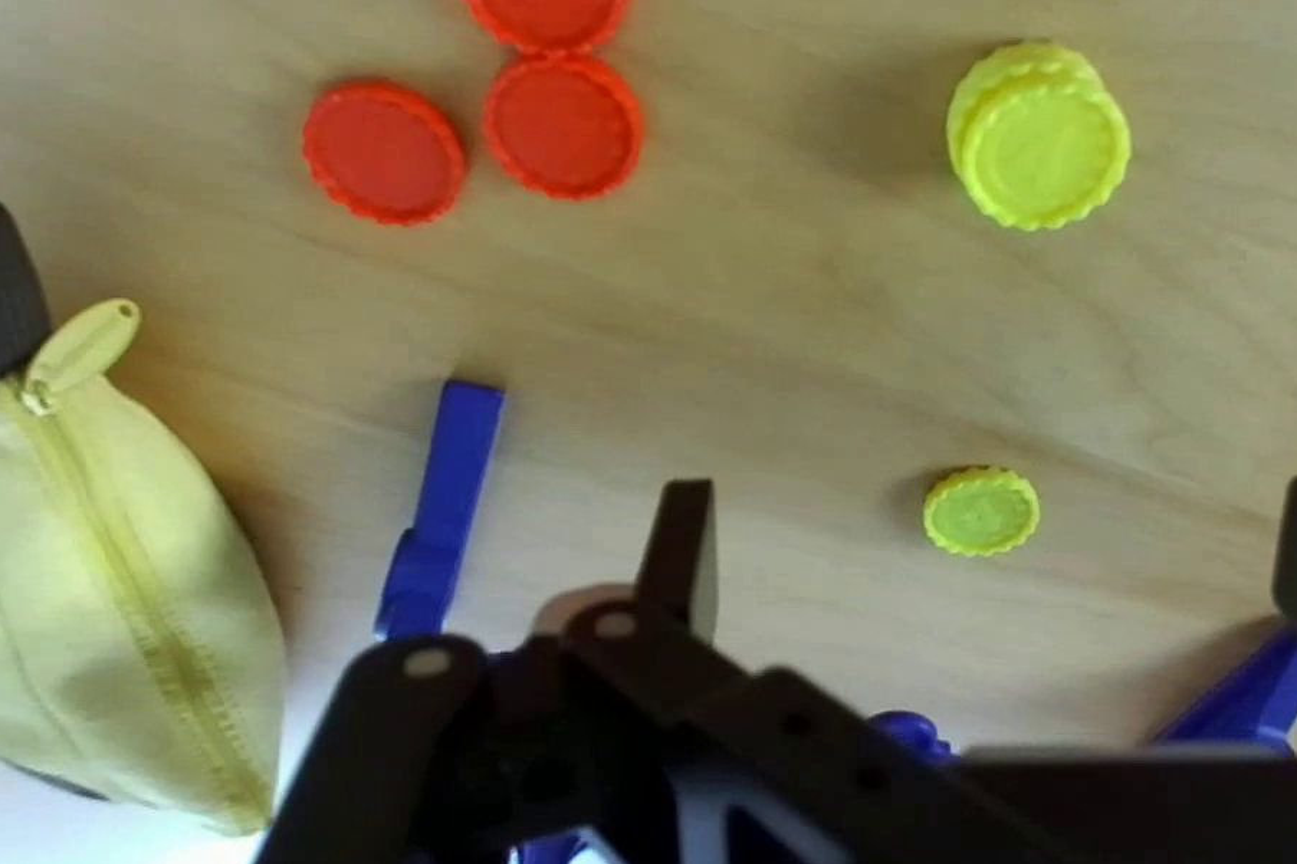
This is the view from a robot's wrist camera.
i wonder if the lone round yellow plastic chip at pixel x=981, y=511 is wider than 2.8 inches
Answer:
No.
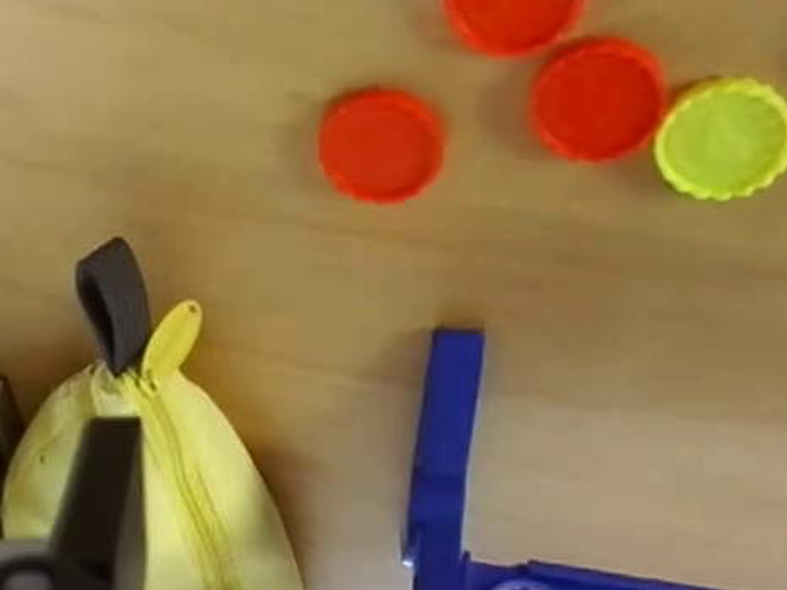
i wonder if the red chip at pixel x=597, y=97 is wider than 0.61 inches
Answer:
Yes.
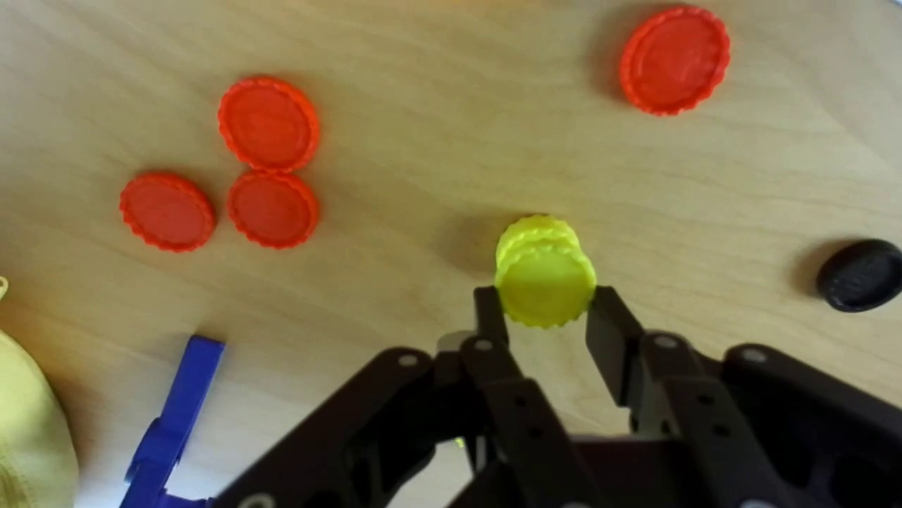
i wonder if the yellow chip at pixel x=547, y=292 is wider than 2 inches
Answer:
No.
